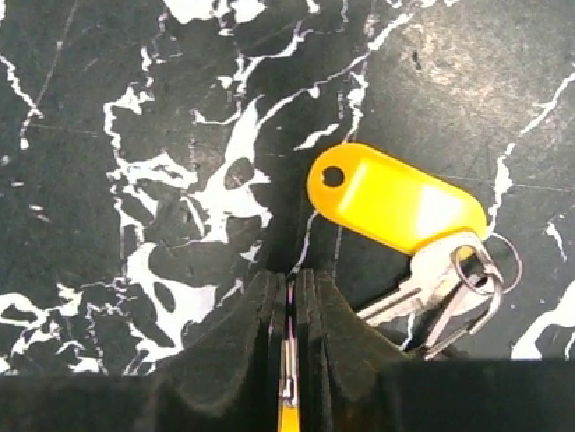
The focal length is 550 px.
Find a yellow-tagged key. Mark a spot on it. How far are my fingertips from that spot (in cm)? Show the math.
Where the fingertips would meet: at (275, 271), depth ≈ 14.9 cm
Yellow-tagged key: at (367, 190), depth ≈ 14.2 cm
Ahead = object depth - fingertip depth = 14.2 - 14.9 = -0.7 cm
Right of the fingertips ≈ 2.4 cm
Down from the fingertips ≈ -2.1 cm
Total distance = √(ahead² + right² + down²) = √((-0.7)² + 2.4² + (-2.1)²) = 3.3 cm
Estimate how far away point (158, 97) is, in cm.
14.0
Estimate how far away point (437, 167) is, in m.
0.142
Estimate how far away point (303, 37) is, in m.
0.134
